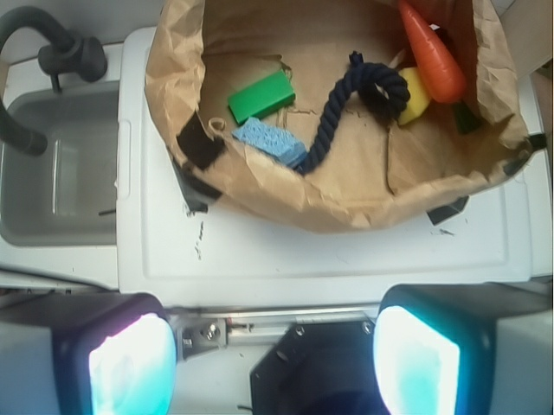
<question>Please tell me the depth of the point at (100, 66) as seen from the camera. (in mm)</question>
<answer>~298mm.</answer>
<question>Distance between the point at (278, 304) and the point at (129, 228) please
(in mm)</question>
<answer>~162mm.</answer>
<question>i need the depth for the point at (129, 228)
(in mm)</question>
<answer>~278mm.</answer>
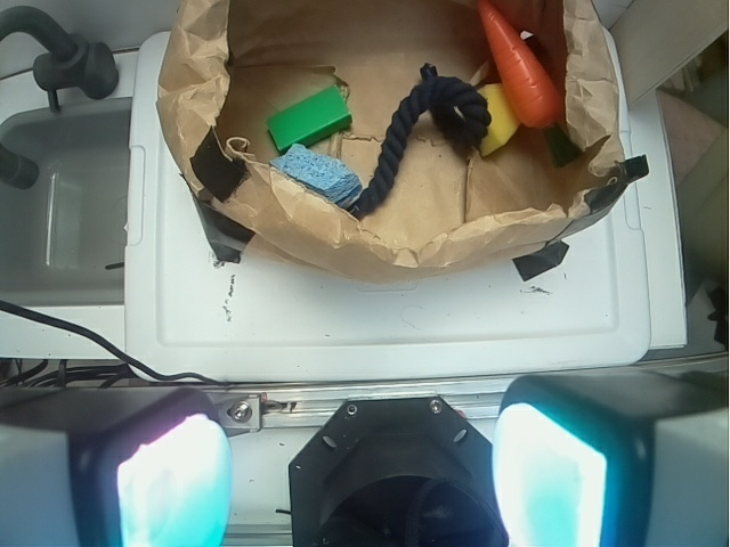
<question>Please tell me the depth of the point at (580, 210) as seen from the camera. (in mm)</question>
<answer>~161mm.</answer>
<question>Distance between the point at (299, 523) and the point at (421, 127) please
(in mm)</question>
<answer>~305mm.</answer>
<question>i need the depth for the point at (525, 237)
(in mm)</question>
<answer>~172mm.</answer>
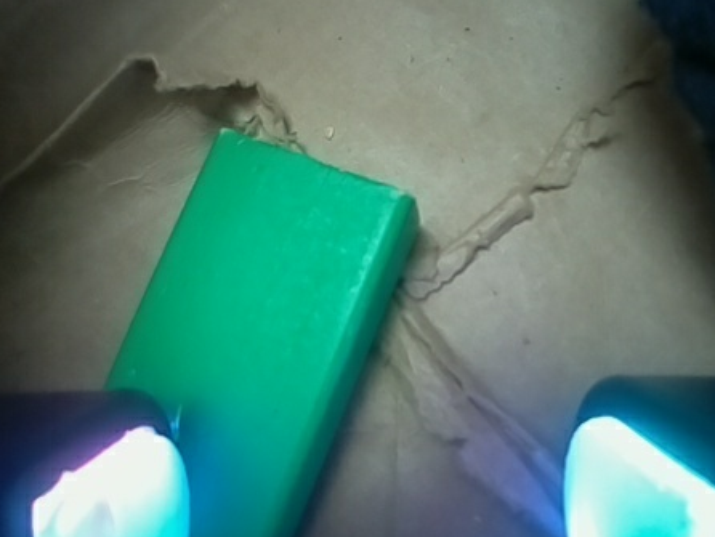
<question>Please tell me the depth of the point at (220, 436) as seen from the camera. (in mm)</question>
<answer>~64mm.</answer>
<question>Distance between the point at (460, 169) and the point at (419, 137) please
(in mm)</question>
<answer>~8mm.</answer>
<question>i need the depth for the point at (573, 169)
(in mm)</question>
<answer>~76mm.</answer>
